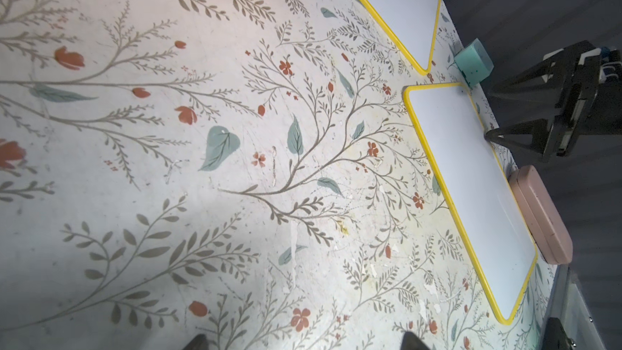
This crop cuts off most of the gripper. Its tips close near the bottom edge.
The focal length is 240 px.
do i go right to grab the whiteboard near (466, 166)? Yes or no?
Yes.
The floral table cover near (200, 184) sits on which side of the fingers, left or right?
left
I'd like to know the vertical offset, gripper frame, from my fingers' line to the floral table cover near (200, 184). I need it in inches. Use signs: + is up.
1.5
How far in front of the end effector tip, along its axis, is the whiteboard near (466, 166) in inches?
10.6
